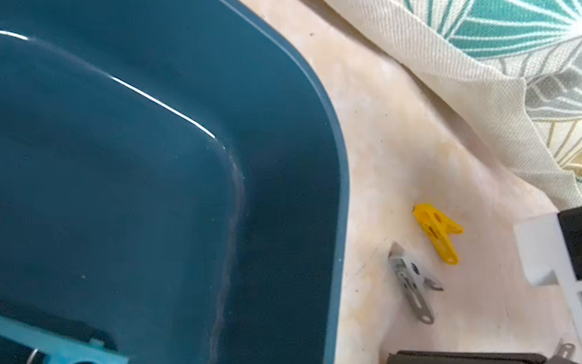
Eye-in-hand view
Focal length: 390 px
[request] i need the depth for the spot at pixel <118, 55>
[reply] 6.4 inches
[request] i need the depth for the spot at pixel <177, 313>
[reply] 6.6 inches
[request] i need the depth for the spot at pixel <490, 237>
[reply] 15.1 inches
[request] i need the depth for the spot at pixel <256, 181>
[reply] 7.6 inches
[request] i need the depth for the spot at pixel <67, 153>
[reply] 5.9 inches
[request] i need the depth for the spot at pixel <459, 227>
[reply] 12.9 inches
